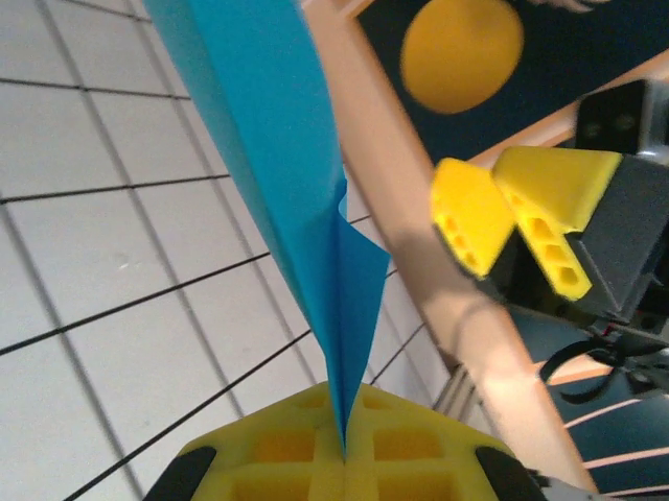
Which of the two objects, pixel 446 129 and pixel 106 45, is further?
pixel 446 129

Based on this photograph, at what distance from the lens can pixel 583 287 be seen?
157 millimetres

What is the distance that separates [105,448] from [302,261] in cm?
28.2

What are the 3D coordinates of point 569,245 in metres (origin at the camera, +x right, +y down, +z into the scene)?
(0.086, -0.003, 0.149)

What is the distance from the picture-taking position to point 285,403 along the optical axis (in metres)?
0.080

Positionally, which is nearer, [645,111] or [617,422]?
[645,111]

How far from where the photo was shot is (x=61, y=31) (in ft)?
1.233

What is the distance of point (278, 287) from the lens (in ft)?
1.516

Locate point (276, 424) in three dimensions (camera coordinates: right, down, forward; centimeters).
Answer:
(-1.0, 3.0, 7.2)

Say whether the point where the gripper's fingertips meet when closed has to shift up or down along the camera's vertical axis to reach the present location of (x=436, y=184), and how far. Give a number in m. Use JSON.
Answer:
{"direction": "up", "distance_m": 0.068}

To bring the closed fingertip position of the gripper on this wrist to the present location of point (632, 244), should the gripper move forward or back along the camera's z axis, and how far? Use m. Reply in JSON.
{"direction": "forward", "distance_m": 0.055}

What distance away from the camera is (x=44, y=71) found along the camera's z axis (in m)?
0.348

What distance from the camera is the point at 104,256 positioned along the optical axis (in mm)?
326

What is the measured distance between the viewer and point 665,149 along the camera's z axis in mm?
197

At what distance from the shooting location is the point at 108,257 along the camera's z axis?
12.92 inches

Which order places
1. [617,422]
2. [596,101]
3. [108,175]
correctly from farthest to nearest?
[617,422] > [108,175] > [596,101]

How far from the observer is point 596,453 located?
66.2 cm

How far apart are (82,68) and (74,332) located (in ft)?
0.817

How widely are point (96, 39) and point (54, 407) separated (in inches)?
13.60

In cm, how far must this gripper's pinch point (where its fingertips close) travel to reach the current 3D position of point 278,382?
33.4

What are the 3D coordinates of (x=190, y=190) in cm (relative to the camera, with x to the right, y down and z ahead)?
(-14.4, -6.4, 42.0)

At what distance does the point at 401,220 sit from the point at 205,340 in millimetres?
463

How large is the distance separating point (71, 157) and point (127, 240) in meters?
0.081

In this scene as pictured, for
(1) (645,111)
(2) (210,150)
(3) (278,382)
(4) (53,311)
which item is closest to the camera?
(1) (645,111)

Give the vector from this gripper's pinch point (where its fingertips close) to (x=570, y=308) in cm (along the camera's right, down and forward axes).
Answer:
(10.9, -0.8, 9.8)

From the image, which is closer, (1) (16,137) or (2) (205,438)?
(2) (205,438)

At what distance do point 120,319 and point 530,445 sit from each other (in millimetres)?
706
